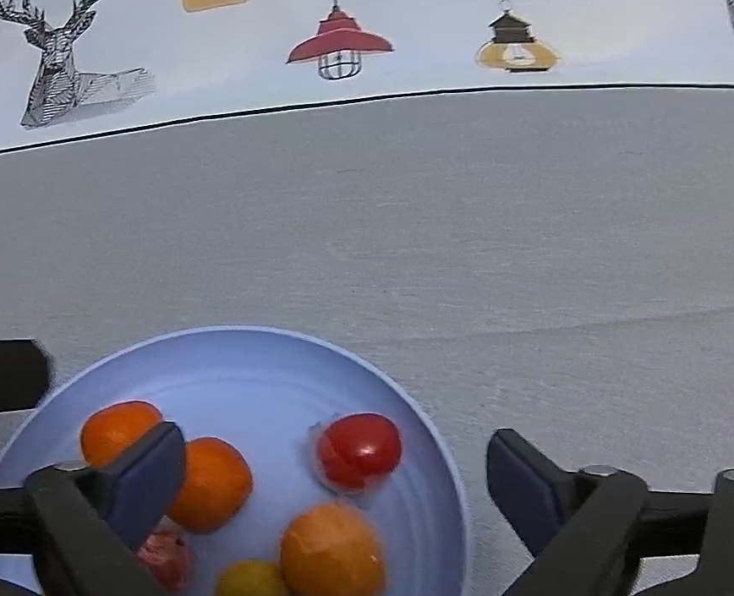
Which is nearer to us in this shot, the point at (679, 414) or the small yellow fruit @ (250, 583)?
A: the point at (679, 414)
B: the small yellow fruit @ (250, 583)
B
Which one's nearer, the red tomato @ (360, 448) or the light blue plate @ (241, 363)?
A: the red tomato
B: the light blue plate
A
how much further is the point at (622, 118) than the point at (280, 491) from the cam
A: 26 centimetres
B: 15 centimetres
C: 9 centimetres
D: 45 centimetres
B
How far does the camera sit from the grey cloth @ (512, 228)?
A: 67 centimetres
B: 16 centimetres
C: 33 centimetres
C
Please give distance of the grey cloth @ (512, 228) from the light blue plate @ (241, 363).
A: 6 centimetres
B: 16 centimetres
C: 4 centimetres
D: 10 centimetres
B
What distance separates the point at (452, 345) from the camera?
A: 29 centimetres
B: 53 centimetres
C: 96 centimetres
A
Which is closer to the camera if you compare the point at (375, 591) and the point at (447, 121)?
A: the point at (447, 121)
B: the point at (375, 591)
B
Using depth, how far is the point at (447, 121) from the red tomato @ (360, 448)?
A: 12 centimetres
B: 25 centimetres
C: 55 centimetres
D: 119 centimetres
B
